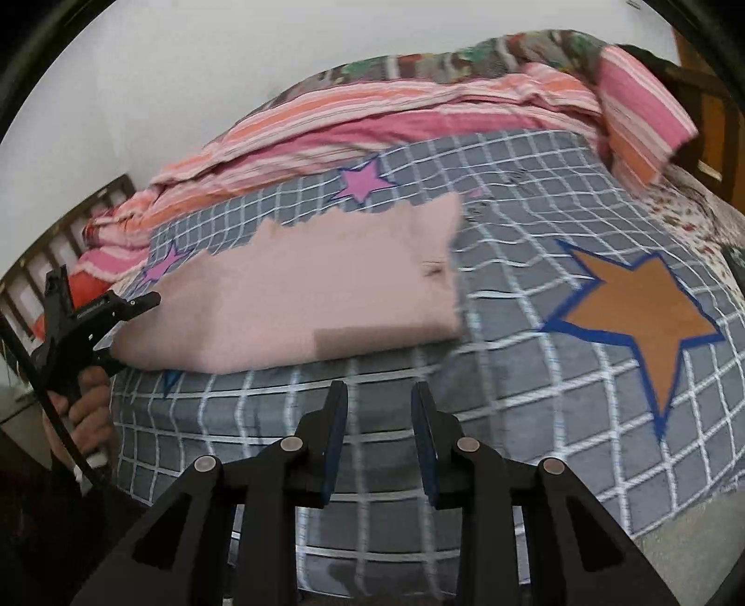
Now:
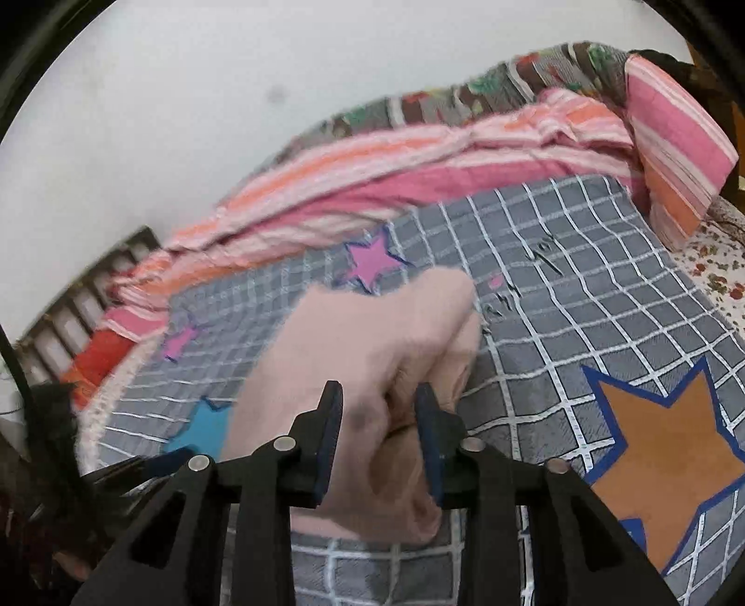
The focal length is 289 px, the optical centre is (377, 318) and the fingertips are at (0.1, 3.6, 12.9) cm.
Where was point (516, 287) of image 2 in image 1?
[494, 198]
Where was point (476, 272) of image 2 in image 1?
[459, 189]
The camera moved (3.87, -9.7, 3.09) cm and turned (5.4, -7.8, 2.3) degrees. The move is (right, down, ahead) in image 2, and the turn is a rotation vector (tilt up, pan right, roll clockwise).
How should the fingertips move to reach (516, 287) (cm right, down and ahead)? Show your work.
Same point in image 1: (494, 198)
Lens distortion: too large to triangulate
Depth by eye ≈ 28.4 cm
Right of the camera ≈ 14.9 cm
Down from the camera ≈ -3.3 cm
From the fingertips = (right, down, depth) - fingertips = (14.9, -3.3, 28.4) - (0.1, 3.6, 12.9) = (14.8, -6.9, 15.5) cm
If I closed now, would that point be between the fingertips? no
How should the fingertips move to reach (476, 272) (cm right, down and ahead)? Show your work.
Same point in image 1: (459, 189)
Lens distortion: too large to triangulate
Depth by eye ≈ 32.9 cm
Right of the camera ≈ 11.8 cm
Down from the camera ≈ -5.5 cm
From the fingertips = (right, down, depth) - fingertips = (11.8, -5.5, 32.9) - (0.1, 3.6, 12.9) = (11.7, -9.1, 20.0) cm
If I closed now, would that point be between the fingertips? no
